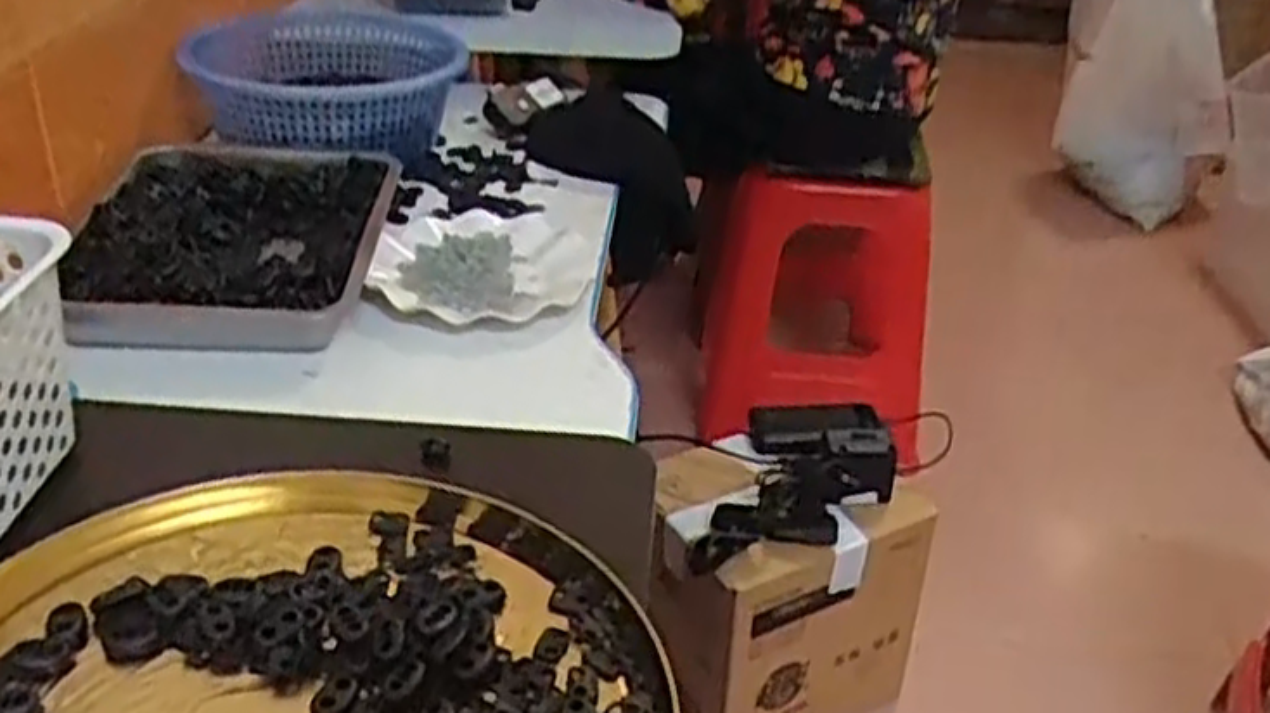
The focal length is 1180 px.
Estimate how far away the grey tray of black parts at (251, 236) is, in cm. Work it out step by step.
Opposite edges: (73, 244), (375, 253)
Actual span ~ 25.1 cm
Span in the image = sqrt((375 - 73)**2 + (253 - 244)**2) = 302 px
Distance = focal length * actual span / span in the image = 1180 * 25.1 / 302 = 98.1 cm
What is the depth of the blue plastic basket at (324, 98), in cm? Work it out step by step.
Opposite edges: (180, 44), (465, 72)
Actual span ~ 29.6 cm
Span in the image = sqrt((465 - 180)**2 + (72 - 44)**2) = 286 px
Distance = focal length * actual span / span in the image = 1180 * 29.6 / 286 = 122.1 cm
